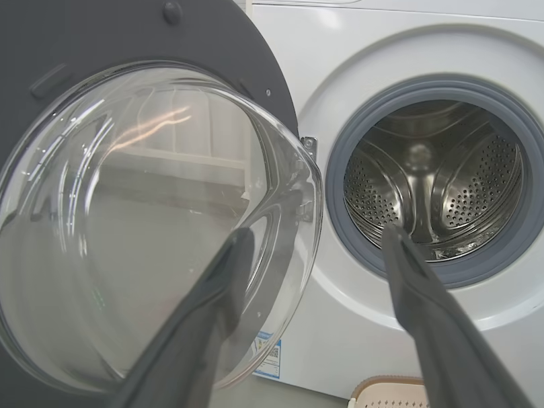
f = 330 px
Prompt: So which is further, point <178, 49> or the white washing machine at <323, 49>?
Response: The white washing machine at <323, 49> sits farther back.

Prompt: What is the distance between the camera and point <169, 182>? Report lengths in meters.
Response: It's about 0.269m away.

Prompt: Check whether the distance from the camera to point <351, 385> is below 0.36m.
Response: no

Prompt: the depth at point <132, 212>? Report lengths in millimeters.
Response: It's 249mm away.

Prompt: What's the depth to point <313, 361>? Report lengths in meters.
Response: Looks like 0.637m.

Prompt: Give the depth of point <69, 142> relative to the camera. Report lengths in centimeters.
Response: That's 20.9cm.

